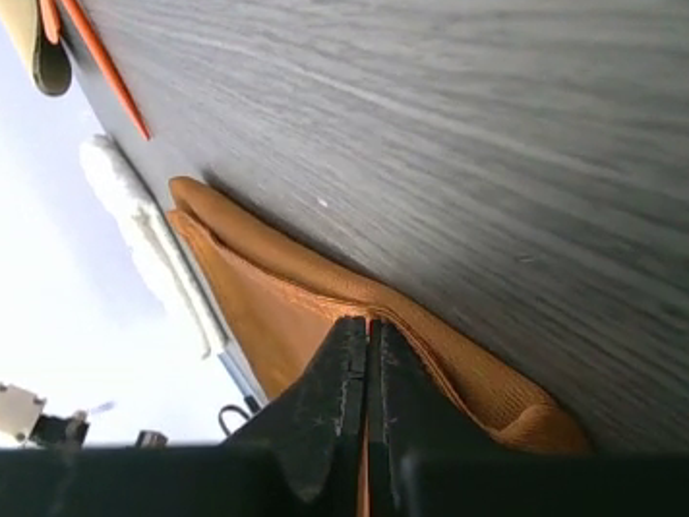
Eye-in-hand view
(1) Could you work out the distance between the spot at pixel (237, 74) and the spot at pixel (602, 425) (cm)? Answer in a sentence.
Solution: My estimate is 11.3 cm.
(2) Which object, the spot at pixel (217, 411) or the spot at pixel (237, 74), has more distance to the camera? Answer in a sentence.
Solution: The spot at pixel (217, 411) is further away.
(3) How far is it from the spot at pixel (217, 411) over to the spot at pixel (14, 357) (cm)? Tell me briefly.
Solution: Looks like 27.8 cm.
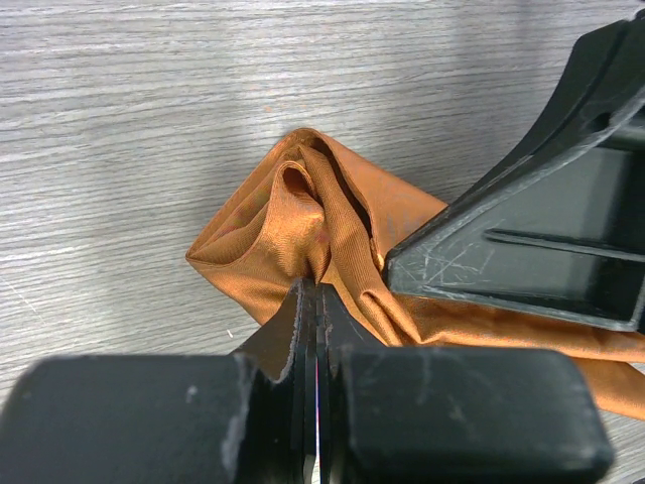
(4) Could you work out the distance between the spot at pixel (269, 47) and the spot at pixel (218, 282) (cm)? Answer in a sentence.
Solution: My estimate is 10.3 cm.
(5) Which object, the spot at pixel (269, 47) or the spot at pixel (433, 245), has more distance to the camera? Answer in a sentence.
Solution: The spot at pixel (269, 47) is further away.
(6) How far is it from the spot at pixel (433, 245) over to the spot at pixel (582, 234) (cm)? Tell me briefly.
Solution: Looks like 5.0 cm.
